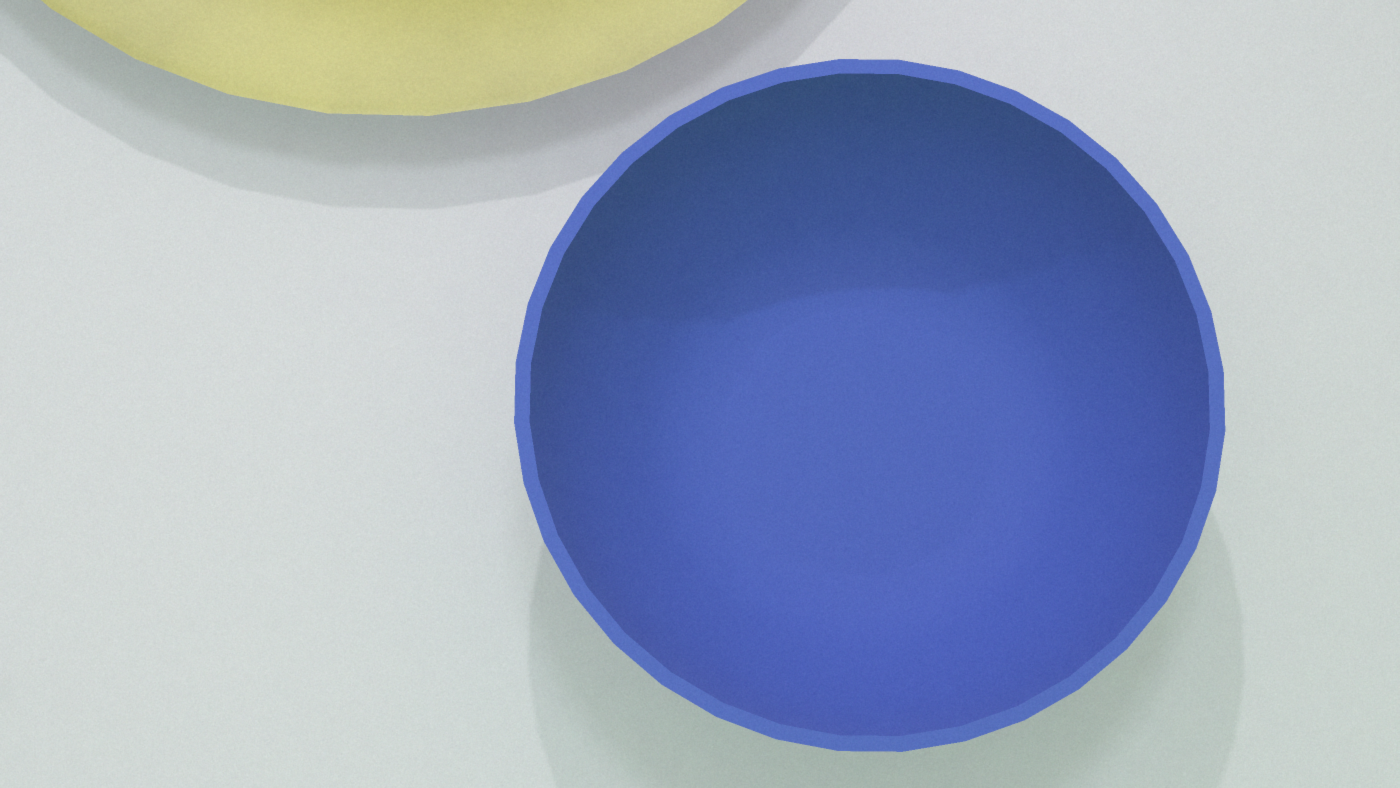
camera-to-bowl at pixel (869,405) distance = 65.3 centimetres
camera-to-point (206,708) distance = 64.2 centimetres
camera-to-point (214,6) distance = 66.1 centimetres
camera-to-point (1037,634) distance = 62.4 centimetres
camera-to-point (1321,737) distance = 64.2 centimetres
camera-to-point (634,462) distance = 64.1 centimetres
